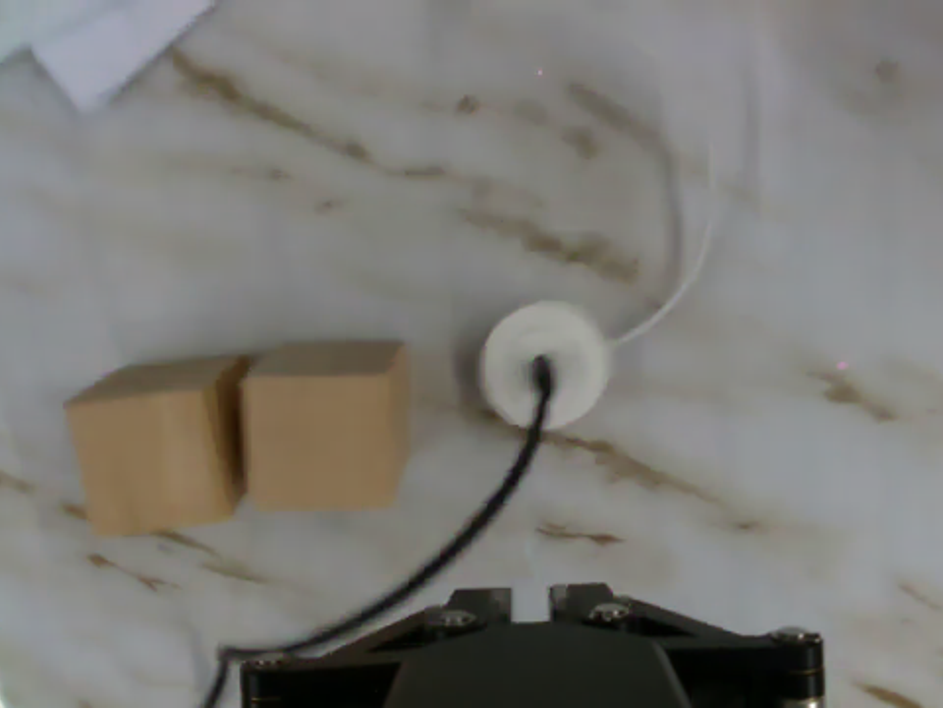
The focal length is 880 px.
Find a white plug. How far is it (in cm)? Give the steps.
Location: (549, 331)
Opposite edges: (500, 322), (588, 410)
Size in pixels = √((588 − 500)² + (410 − 322)²) = 124 px
Real size ≈ 5.8 cm
Distance from the camera = focal length × real size / size in pixels = 880 × 5.8 / 124 = 41.2 cm
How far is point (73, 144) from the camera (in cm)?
39.4
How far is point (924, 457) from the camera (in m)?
0.448
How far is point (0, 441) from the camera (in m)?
0.433
